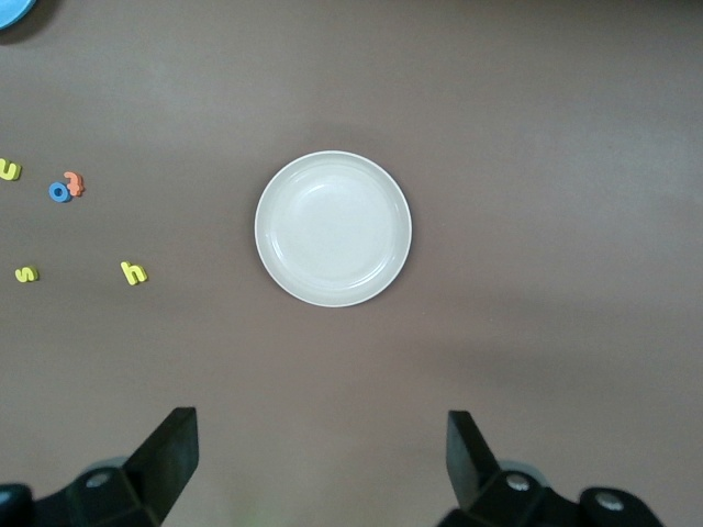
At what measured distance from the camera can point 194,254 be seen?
0.58 meters

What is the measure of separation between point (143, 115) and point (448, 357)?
1.693 ft

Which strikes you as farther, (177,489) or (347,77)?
(347,77)

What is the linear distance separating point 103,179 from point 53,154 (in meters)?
0.07

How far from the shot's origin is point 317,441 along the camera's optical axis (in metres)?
0.63

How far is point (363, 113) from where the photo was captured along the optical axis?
53.3 cm

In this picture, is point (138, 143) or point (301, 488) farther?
point (301, 488)

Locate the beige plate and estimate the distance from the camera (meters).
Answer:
[332, 230], 0.557 meters

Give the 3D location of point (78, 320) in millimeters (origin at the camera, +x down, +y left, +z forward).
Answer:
(78, 393, 600)

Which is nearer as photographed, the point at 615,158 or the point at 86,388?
the point at 615,158

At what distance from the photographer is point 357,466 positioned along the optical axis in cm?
63.1

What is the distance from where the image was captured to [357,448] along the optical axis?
625mm

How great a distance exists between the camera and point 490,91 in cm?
52.3

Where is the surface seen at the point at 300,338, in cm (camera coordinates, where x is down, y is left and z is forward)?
(10.3, 7.5, 59.5)

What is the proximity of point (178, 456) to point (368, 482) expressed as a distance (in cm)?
57.4

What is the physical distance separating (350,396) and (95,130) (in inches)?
19.54

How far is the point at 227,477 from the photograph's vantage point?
25.34 inches

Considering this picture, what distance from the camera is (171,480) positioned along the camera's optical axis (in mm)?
128
